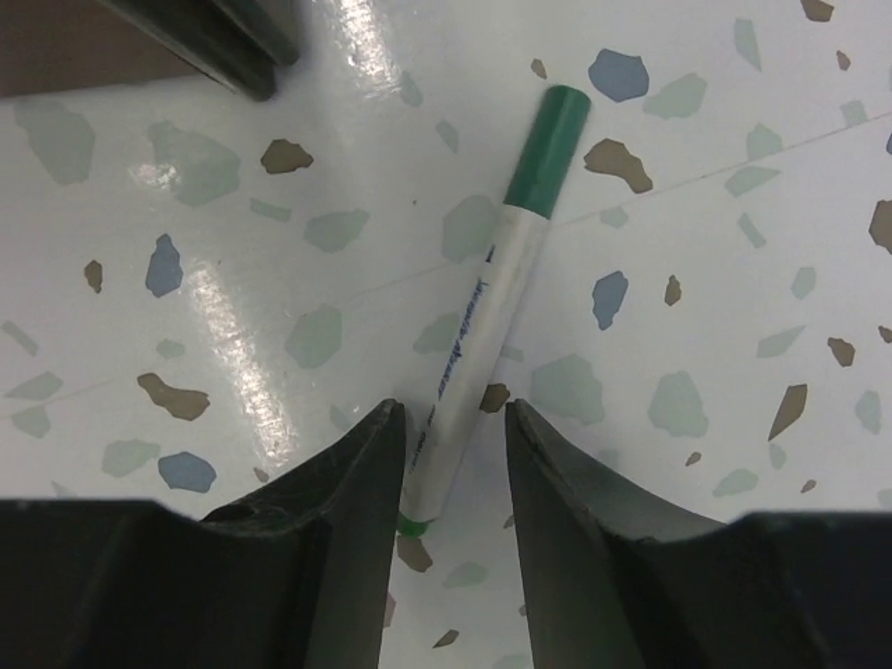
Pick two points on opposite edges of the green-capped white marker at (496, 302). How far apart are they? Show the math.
Actual size ≈ 12.6 cm
Endpoints: (411, 535), (574, 89)
Size in pixels = √((574 − 411)² + (535 − 89)²) = 475 px
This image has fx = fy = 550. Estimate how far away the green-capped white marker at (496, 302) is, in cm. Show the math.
Depth = focal length × actual size / size in pixels = 550 × 12.6 / 475 = 14.6 cm
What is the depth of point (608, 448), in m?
0.159
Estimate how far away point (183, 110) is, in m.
0.134
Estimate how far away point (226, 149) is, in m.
0.136
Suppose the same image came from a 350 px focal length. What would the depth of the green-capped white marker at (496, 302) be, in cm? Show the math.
Depth = focal length × actual size / size in pixels = 350 × 12.6 / 475 = 9.3 cm
